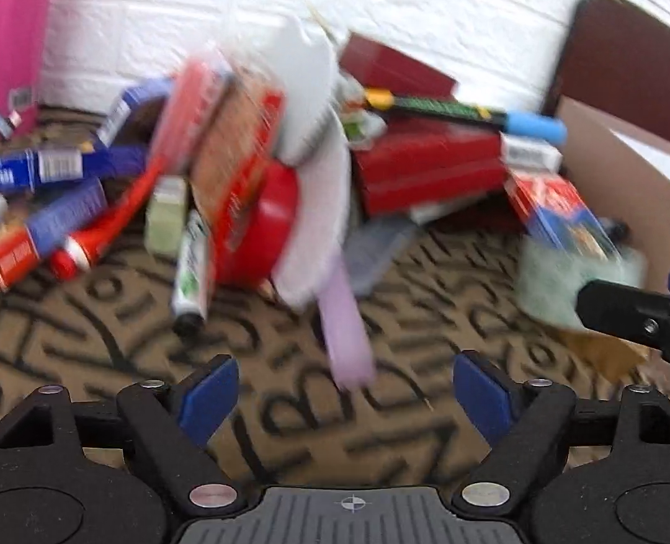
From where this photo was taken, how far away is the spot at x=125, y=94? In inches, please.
The spot at x=125, y=94 sits about 12.0 inches away.
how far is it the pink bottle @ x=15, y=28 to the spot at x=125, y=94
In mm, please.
About 136 millimeters.
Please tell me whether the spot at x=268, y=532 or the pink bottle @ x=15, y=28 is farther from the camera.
The pink bottle @ x=15, y=28 sits farther back.
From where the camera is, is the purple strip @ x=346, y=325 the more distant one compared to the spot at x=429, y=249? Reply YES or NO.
NO
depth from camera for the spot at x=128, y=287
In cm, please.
I'd say 23.5 centimeters.
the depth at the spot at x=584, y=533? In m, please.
0.046 meters.
